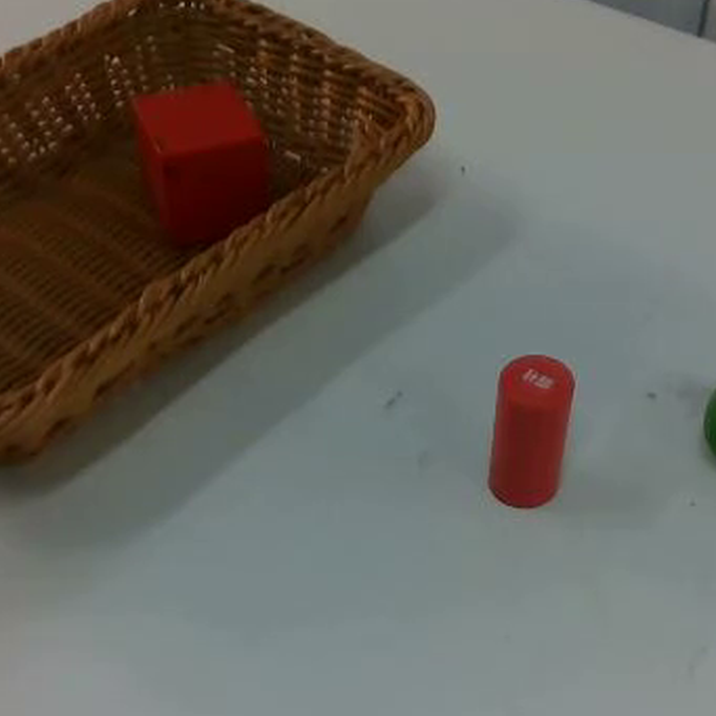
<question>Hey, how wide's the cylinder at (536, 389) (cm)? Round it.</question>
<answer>It's about 3 centimeters across.</answer>
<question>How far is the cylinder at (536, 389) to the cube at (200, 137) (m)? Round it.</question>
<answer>0.21 meters or so.</answer>
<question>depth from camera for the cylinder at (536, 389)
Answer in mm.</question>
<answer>Its depth is about 475 millimeters.</answer>
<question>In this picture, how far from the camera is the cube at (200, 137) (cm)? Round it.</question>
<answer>Looks like 57 centimeters.</answer>
